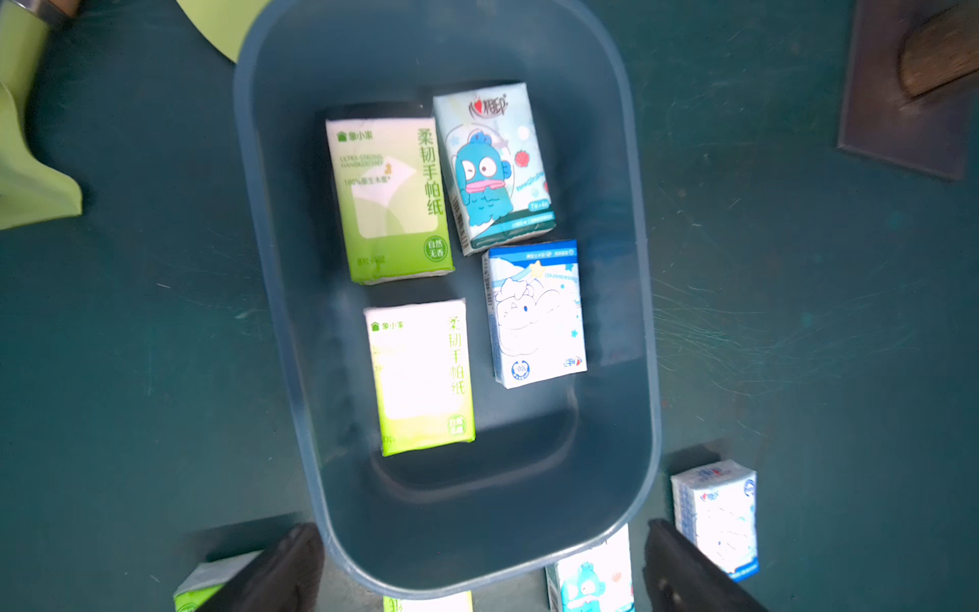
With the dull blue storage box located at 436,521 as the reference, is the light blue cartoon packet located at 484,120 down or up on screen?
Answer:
Up
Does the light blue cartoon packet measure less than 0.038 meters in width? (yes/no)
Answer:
No
